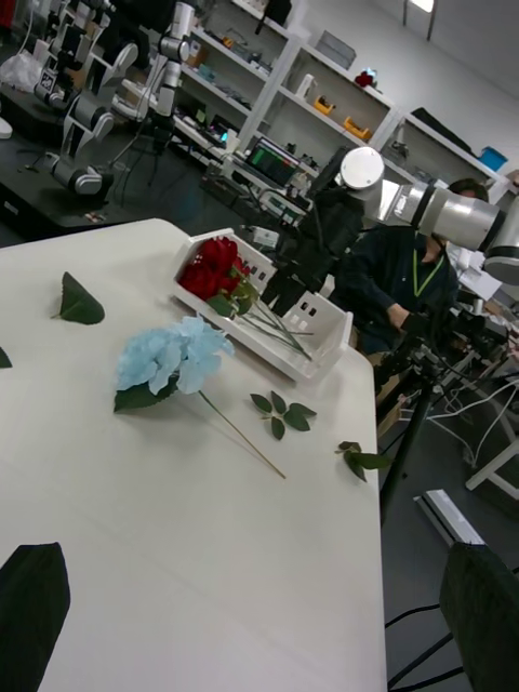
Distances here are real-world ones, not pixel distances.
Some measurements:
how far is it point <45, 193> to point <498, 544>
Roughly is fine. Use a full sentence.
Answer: The vector from point <45, 193> to point <498, 544> has a length of 312 cm.
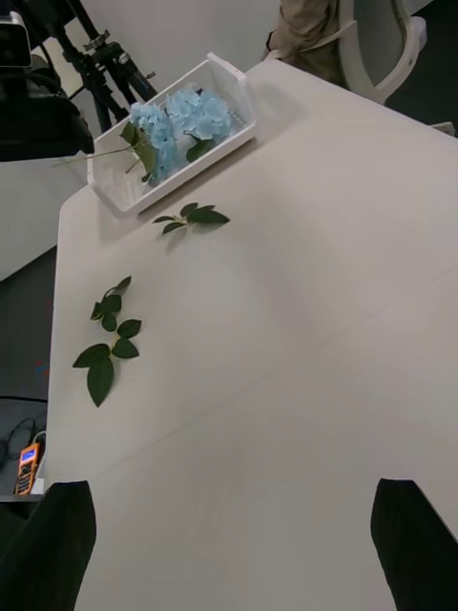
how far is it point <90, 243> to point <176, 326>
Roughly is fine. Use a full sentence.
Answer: The vector from point <90, 243> to point <176, 326> has a length of 42 cm.
